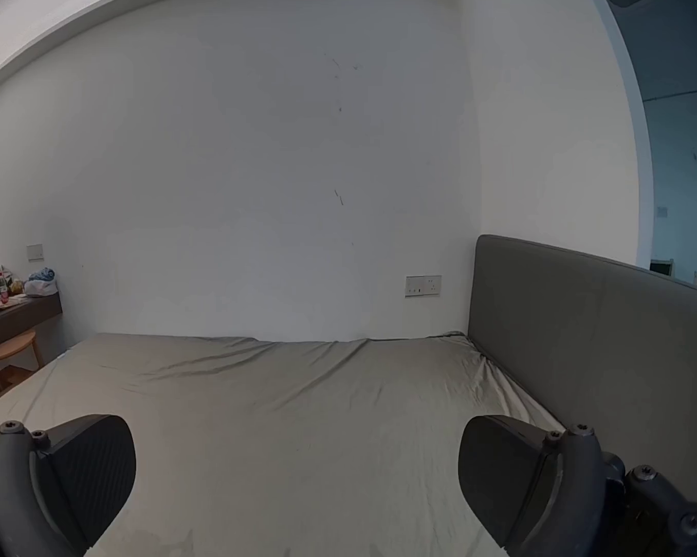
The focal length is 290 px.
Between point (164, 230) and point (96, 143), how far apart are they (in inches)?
25.27

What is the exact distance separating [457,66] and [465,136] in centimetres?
36.9

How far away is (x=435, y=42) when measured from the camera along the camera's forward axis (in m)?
1.10

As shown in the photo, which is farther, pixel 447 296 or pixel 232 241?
pixel 447 296

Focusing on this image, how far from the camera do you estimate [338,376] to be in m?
1.06

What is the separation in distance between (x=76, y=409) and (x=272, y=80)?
1.53 meters

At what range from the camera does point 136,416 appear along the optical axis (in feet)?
2.23

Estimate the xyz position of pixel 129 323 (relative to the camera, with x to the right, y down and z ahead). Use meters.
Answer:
(-1.137, 0.243, 1.223)

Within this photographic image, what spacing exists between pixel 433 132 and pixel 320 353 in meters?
1.11

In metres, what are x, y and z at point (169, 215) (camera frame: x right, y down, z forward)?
(-0.805, -0.293, 1.137)

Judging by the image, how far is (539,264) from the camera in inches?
34.04

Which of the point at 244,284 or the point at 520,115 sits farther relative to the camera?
the point at 244,284

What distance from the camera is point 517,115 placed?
3.078ft

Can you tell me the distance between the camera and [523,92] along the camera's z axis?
2.822 ft

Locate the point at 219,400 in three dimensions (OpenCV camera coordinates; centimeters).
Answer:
(-41.3, 40.8, 84.5)

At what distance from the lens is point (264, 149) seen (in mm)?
1137

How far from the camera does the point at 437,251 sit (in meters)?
1.33

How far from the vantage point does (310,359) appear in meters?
1.17

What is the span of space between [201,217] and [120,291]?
0.62 metres

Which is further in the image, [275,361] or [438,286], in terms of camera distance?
[438,286]

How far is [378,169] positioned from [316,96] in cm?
42.0
